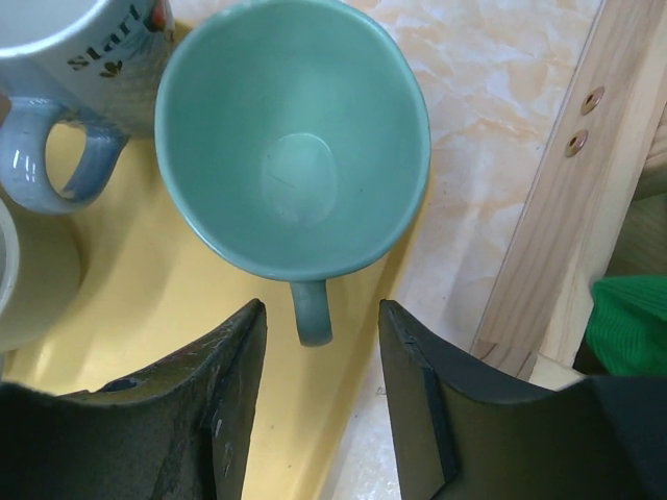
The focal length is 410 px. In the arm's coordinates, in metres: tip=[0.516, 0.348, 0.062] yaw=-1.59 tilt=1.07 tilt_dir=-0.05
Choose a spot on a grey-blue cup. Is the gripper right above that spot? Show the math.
Grey-blue cup: at (81, 61)
Spot straight below the gripper: (323, 308)
Offset right in the image ≈ -0.068 m
Offset up in the image ≈ 0.062 m
Image right, in the arm's axes = (cos(yaw), sin(yaw)) = (cos(-1.59), sin(-1.59)) = (-0.019, -1.000)
Image up, in the arm's axes = (-sin(yaw), cos(yaw)) = (1.000, -0.019)
Move = offset right · image right + offset up · image up = -0.068 · (-0.019, -1.000) + 0.062 · (1.000, -0.019) = (0.063, 0.067) m
New position = tip + move = (0.516, 0.348) + (0.063, 0.067) = (0.579, 0.415) m
Length of the move = √(0.063² + 0.067²) = 0.092 m
Lined up (within 0.02 m)? 0.092 ≥ 0.02, so no
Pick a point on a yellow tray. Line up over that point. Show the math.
Yellow tray: at (156, 289)
Spot straight below the gripper: (323, 308)
Offset right in the image ≈ -0.071 m
Offset up in the image ≈ 0.010 m
Image right, in the arm's axes = (cos(yaw), sin(yaw)) = (cos(-1.59), sin(-1.59)) = (-0.019, -1.000)
Image up, in the arm's axes = (-sin(yaw), cos(yaw)) = (1.000, -0.019)
Move = offset right · image right + offset up · image up = -0.071 · (-0.019, -1.000) + 0.010 · (1.000, -0.019) = (0.011, 0.071) m
New position = tip + move = (0.516, 0.348) + (0.011, 0.071) = (0.527, 0.419) m
Length of the move = √(0.011² + 0.071²) = 0.072 m
Already lined up (within 0.02 m)? 0.072 ≥ 0.02, so no
